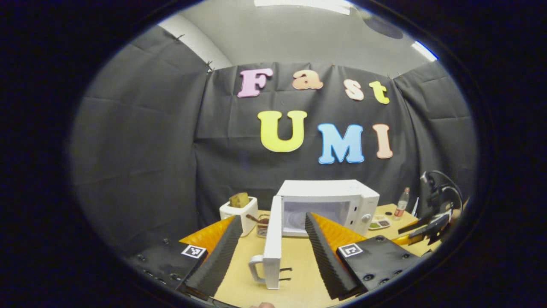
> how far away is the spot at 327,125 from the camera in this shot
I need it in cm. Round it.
93
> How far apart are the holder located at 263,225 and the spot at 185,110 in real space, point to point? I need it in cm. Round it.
102
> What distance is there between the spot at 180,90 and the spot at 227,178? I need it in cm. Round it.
86
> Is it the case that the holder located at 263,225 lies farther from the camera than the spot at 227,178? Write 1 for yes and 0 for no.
0
